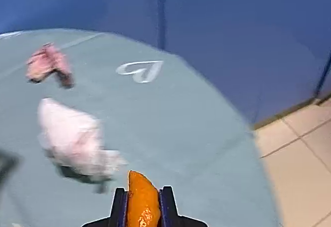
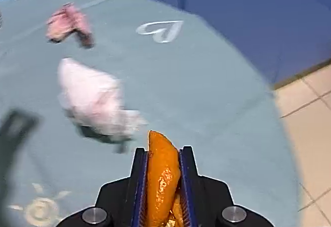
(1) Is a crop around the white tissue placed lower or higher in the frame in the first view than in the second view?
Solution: lower
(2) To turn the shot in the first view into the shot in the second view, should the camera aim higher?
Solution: no
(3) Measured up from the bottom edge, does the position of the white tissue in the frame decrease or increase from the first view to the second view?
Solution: increase
